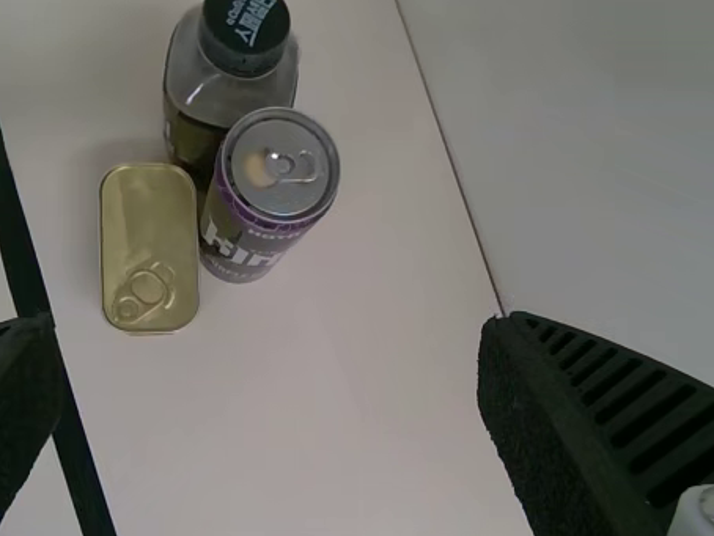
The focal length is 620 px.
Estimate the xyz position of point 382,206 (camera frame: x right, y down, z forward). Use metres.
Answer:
(0.018, -0.045, 0.458)

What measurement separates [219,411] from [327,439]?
76 millimetres

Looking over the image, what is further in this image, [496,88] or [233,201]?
[496,88]

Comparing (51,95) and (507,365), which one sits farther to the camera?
(51,95)

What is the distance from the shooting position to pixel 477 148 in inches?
17.91

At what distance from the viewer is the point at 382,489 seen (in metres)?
0.417

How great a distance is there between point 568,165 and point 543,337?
0.298 metres

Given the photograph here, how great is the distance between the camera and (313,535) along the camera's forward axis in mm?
397

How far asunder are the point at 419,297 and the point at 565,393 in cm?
36.5

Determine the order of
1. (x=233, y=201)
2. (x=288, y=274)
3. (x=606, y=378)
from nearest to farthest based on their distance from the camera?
1. (x=606, y=378)
2. (x=233, y=201)
3. (x=288, y=274)

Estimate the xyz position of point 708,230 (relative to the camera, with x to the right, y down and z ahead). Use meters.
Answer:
(0.168, -0.018, 0.307)

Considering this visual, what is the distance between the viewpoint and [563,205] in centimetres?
39.1

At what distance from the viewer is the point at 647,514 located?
68mm

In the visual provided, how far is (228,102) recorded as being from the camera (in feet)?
0.980

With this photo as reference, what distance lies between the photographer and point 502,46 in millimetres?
403

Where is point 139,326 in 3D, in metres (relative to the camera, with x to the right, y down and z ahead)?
(-0.124, 0.033, 0.344)

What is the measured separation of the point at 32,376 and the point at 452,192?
40.7 centimetres

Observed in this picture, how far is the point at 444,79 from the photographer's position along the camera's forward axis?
46.8 centimetres

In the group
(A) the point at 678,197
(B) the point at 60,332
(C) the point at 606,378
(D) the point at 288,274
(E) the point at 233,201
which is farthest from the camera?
(D) the point at 288,274

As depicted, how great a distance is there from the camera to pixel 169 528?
0.370m

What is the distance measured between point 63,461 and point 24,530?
0.044 m

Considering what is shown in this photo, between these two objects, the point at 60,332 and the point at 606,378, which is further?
the point at 60,332

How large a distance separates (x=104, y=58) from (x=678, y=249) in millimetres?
371
